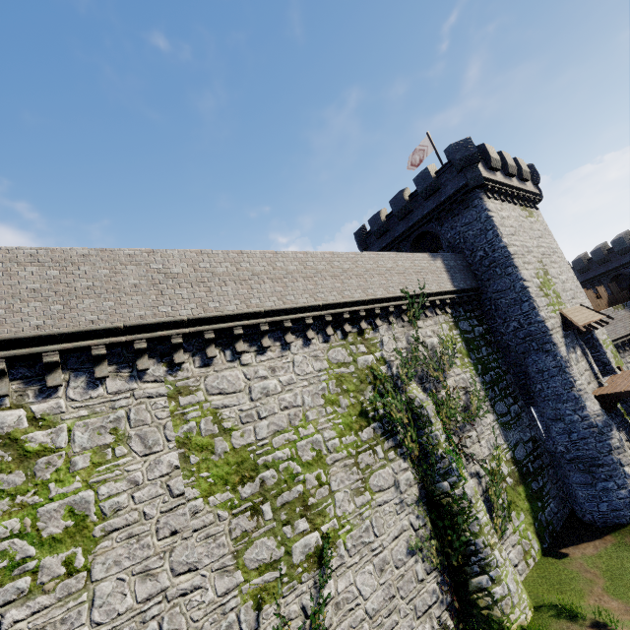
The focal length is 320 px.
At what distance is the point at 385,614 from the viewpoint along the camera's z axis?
1030 cm

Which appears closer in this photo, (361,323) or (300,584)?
(300,584)

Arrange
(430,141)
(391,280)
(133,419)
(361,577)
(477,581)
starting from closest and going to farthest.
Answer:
(133,419), (361,577), (477,581), (391,280), (430,141)

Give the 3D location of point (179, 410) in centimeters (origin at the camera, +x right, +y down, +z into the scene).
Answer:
(-402, 285, 935)

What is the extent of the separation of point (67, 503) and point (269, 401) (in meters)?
5.68

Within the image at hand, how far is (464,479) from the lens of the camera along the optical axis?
42.5 ft

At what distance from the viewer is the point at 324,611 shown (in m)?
9.39

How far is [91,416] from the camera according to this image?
8.22 metres

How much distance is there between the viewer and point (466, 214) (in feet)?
69.2

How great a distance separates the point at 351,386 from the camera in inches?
512

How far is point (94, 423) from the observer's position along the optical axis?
8.21 m

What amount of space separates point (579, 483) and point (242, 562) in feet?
59.5

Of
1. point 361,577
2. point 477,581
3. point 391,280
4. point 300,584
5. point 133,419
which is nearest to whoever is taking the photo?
point 133,419

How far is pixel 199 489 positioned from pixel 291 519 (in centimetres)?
310

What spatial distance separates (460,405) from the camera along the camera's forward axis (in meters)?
15.5

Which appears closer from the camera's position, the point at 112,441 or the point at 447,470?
the point at 112,441

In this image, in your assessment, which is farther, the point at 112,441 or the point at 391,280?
the point at 391,280

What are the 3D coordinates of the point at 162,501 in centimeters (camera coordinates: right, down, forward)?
(-403, 495, 835)

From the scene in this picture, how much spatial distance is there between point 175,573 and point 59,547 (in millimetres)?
2718

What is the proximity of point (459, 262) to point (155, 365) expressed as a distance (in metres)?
18.8

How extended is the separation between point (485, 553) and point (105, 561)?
1280 centimetres

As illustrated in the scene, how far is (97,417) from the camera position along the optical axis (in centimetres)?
829

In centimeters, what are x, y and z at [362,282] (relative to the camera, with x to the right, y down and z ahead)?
(227, -157, 1498)
